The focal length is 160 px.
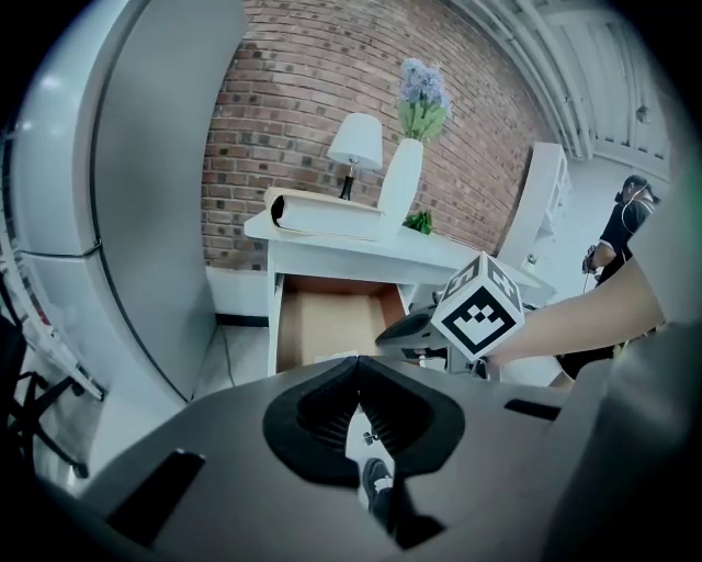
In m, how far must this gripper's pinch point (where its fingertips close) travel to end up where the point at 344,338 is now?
0.301

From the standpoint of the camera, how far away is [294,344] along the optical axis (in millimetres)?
346

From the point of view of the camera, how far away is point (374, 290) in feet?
1.601

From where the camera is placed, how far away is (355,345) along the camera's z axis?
0.393 metres

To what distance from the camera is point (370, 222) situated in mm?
235

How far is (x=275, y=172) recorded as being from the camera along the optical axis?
60.3cm

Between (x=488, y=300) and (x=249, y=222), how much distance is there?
282mm

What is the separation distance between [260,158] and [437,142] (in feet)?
2.961

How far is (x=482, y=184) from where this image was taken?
0.919 meters

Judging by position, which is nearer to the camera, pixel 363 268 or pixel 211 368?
pixel 363 268

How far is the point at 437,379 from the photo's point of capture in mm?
70

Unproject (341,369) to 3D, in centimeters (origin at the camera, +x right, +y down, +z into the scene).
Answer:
(-0.7, 5.2, 8.8)

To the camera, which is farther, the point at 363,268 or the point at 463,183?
the point at 463,183

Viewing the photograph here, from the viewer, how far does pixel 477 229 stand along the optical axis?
1.120 meters

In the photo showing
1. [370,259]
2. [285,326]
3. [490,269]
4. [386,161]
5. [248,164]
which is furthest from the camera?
[386,161]

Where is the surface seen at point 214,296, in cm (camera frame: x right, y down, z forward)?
(-75.3, 9.7, 74.2)

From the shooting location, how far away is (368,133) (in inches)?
18.02

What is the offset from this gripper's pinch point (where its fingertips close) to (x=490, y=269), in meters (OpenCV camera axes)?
(0.126, -0.063, 0.025)

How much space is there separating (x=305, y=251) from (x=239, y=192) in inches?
24.64

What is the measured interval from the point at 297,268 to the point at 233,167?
2.166ft

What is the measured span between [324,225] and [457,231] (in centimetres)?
120.0

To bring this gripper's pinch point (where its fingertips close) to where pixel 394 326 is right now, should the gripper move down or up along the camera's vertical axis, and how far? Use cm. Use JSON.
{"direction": "down", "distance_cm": 2.5}

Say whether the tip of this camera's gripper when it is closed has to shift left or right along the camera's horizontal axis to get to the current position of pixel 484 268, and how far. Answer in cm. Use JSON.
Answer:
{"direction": "right", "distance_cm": 11.2}

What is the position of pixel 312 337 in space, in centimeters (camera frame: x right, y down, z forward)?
(-9.7, 13.7, 36.9)

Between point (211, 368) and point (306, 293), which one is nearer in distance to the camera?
point (306, 293)

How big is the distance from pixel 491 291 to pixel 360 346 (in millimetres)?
334

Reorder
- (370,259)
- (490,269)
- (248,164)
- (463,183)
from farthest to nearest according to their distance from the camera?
(463,183)
(248,164)
(370,259)
(490,269)
